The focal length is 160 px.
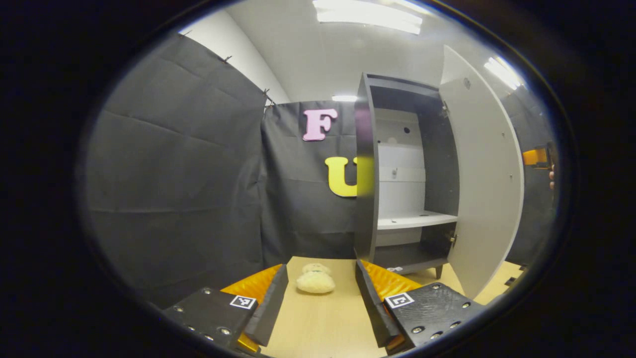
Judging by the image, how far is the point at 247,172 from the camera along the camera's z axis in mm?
992

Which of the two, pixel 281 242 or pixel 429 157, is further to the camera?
pixel 281 242

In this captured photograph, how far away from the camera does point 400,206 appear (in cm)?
73.5

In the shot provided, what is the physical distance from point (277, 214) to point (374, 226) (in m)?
0.772

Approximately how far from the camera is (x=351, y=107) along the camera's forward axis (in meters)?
1.255

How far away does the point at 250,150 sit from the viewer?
1.059 metres

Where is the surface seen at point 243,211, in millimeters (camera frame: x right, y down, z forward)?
(-478, 227, 929)

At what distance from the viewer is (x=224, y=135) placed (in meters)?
0.799

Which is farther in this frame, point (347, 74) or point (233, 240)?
point (347, 74)

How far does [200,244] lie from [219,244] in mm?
138

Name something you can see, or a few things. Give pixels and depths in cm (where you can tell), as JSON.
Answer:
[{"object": "dark cabinet", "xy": [365, 169], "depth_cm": 58.5}, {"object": "wooden table", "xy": [323, 322]}]

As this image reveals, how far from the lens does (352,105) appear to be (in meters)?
1.255

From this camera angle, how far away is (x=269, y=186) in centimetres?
110.8

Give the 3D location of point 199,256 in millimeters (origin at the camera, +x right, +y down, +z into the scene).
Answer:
(-590, 431, 543)

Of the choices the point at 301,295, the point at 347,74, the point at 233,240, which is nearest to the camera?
the point at 301,295

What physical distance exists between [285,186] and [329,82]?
2.577m

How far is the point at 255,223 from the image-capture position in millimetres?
1010

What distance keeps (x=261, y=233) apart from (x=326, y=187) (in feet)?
1.977
